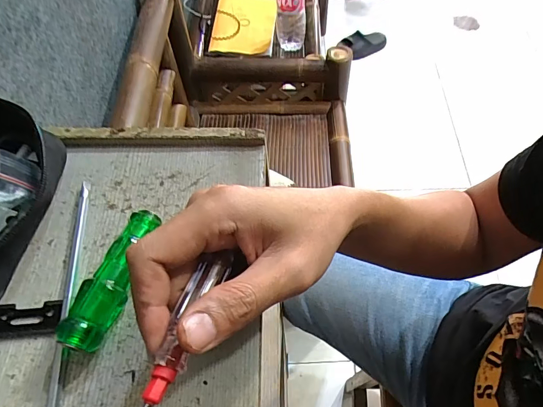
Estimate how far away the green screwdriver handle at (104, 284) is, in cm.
24.4
